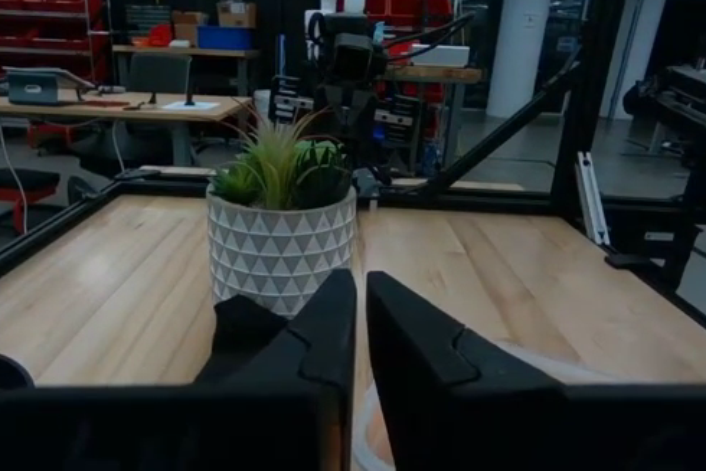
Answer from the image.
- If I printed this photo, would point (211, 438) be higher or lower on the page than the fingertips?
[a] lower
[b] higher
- a
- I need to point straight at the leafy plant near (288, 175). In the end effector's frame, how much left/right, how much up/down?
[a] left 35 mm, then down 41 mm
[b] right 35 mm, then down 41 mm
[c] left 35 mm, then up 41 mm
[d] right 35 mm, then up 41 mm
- a
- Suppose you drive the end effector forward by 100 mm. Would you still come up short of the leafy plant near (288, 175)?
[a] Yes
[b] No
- a
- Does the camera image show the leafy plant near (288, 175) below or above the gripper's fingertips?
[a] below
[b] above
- b
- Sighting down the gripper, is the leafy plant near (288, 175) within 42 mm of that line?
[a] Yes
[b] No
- b
